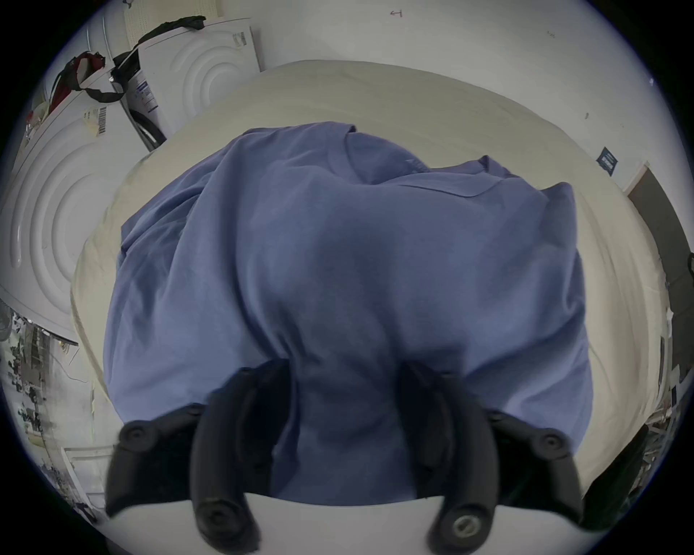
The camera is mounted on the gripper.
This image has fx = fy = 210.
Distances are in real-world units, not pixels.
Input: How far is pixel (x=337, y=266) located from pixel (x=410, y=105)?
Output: roughly 11.9in
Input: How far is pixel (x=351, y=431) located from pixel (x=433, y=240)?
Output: roughly 4.8in
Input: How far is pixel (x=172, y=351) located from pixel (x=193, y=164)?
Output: roughly 9.3in
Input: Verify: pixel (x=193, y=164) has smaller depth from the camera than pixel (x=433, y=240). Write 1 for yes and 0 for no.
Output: 0
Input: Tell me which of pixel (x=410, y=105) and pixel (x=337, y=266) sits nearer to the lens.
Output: pixel (x=337, y=266)
